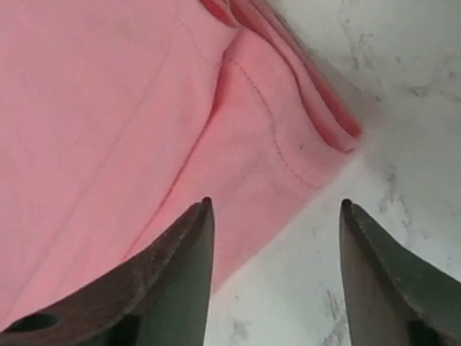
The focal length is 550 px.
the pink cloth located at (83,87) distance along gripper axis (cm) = 12
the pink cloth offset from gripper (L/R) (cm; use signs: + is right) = -10
